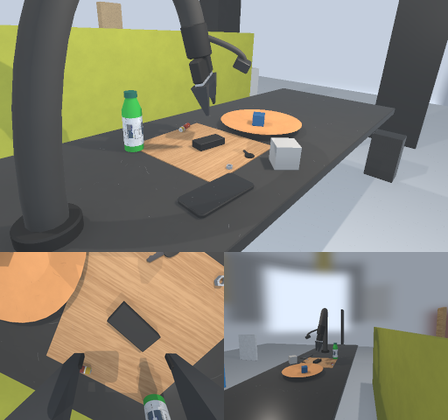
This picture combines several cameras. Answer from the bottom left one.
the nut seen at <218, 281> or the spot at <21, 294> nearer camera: nut seen at <218, 281>
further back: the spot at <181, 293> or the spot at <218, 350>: spot at <218, 350>
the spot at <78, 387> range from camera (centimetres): 28.8
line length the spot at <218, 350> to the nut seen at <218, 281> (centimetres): 11.8
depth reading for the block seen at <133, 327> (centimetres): 19.0
